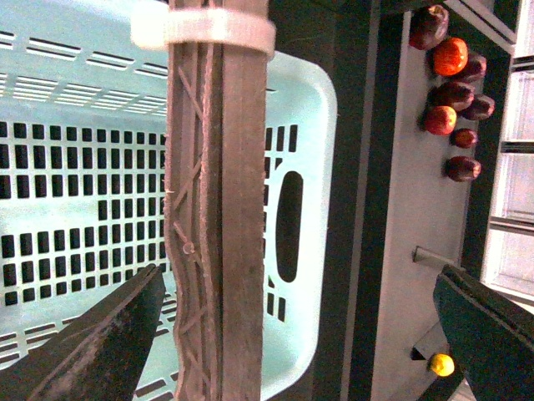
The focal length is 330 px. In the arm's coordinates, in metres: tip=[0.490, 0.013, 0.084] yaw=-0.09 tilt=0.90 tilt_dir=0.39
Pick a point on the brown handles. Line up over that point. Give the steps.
Brown handles: pixel (218, 217)
Going straight down, the gripper lands at: (23, 185)
Error right in the image ~ -0.020 m, after correcting for the viewing angle (in raw pixels, the point is right of the landing spot)
Error up in the image ~ 0.018 m, after correcting for the viewing angle (in raw pixels, the point is below the landing spot)
Image right, in the arm's axes = (cos(yaw), sin(yaw)) = (cos(-0.09), sin(-0.09)) = (0.996, -0.090)
Image up, in the arm's axes = (-sin(yaw), cos(yaw)) = (0.090, 0.996)
Move = error right * image right + error up * image up = -0.020 * (0.996, -0.090) + 0.018 * (0.090, 0.996) = (-0.018, 0.020) m
New position = tip + move = (0.490, 0.013) + (-0.018, 0.020) = (0.472, 0.033) m
Length of the move = sqrt((-0.018)**2 + 0.020**2) = 0.027 m
Lined up before moving (within 0.02 m)? 0.027 >= 0.02, so no
